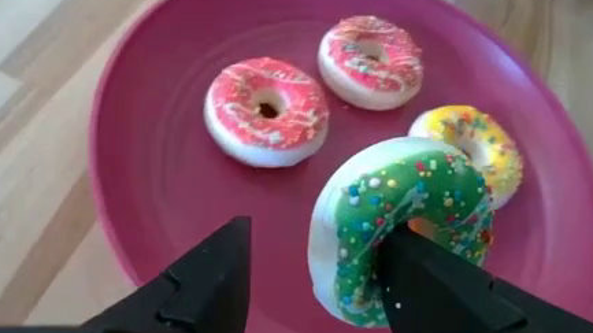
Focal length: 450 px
Query: how far sideways is the green donut seen at 362,219 from the tool tip
Result: Right by 7 millimeters
Query: Relative to my fingertips, how far to the side is the red plate seen at 156,174?
Options: right by 57 millimeters | left by 57 millimeters
Result: left by 57 millimeters
Query: I'm the arm. In my wrist camera, how far is the green donut seen at 362,219 above or below where I'm pointing?
Result: Up by 12 millimeters
Query: In gripper-forward terms, how far away is the red plate seen at 156,174 from the tips?
Options: 341 millimeters | 186 millimeters | 102 millimeters | 56 millimeters
Result: 56 millimeters
